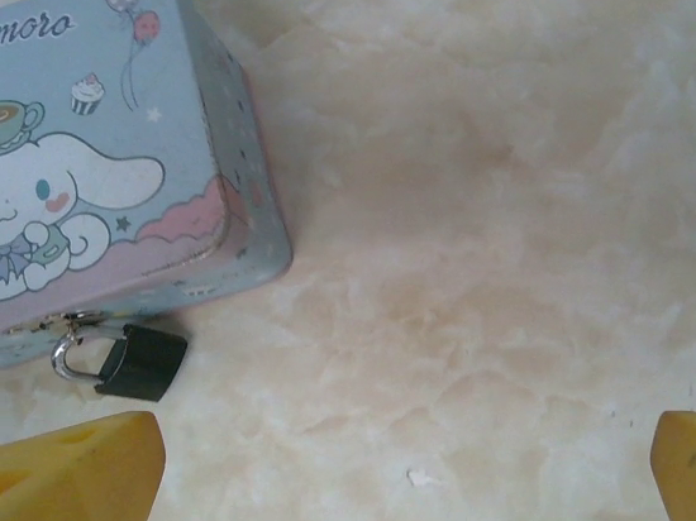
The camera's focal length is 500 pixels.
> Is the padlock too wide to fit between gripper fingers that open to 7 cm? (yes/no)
No.
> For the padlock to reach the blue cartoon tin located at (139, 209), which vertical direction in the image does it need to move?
up
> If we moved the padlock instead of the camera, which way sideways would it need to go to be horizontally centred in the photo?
right
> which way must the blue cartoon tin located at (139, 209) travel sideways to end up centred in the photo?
right
